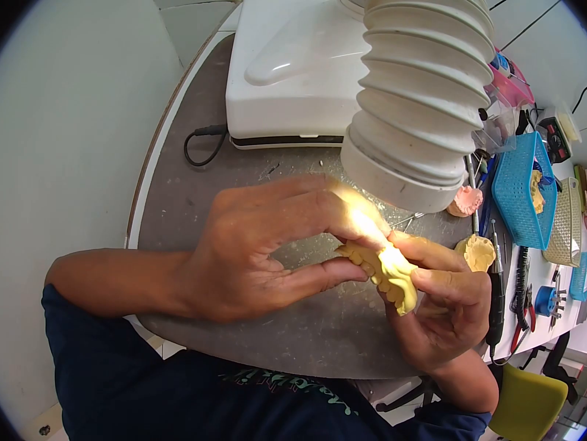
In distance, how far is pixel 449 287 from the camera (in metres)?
0.09

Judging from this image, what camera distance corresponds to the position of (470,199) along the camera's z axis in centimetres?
19.8

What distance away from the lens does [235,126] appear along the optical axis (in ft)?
0.52

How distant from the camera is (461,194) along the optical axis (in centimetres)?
20.9

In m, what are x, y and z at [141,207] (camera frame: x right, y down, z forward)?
(-0.157, -0.015, 0.195)

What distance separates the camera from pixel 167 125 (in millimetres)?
203

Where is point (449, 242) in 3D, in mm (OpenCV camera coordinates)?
(177, 23, 211)

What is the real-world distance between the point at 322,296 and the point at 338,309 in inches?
0.80

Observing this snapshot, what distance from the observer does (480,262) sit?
19.6 cm

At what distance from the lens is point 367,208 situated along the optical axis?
11.2 cm

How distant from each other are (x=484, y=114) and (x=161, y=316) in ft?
1.58

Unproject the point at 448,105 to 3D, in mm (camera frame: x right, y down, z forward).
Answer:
(50, -38, 54)

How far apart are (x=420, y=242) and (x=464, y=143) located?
0.07 metres

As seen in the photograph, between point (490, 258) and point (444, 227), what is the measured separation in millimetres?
78

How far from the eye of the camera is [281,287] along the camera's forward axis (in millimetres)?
123

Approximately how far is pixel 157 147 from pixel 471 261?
1.243ft

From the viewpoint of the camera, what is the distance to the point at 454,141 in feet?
0.20
